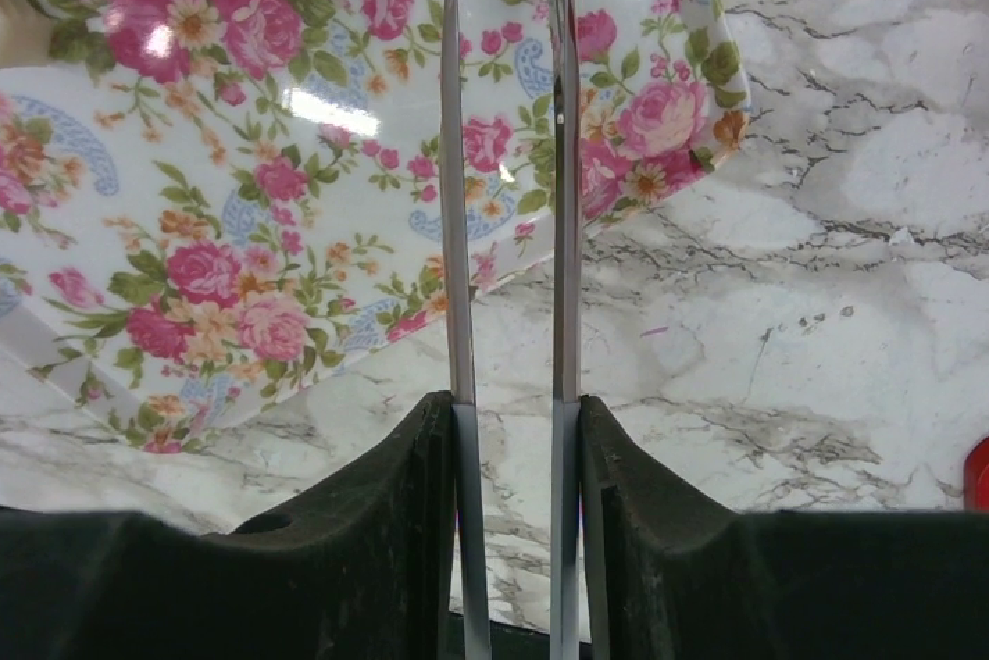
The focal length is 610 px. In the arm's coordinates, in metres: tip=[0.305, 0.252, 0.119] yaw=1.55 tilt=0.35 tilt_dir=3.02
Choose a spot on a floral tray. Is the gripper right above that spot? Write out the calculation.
Floral tray: pixel (196, 207)
Going straight down, the gripper lands at: (519, 259)
Gap right in the image ≈ -0.120 m
Gap up in the image ≈ 0.020 m
Image right, in the arm's axes = (cos(yaw), sin(yaw)) = (cos(1.55), sin(1.55)) = (0.021, 1.000)
Image up, in the arm's axes = (-sin(yaw), cos(yaw)) = (-1.000, 0.021)
Move = gap right × image right + gap up × image up = -0.120 × (0.021, 1.000) + 0.020 × (-1.000, 0.021) = (-0.023, -0.120) m
New position = tip + move = (0.305, 0.252) + (-0.023, -0.120) = (0.282, 0.132) m
Length of the move = √((-0.023)² + (-0.120)²) = 0.122 m
Lined up (within 0.02 m)? 0.122 ≥ 0.02, so no
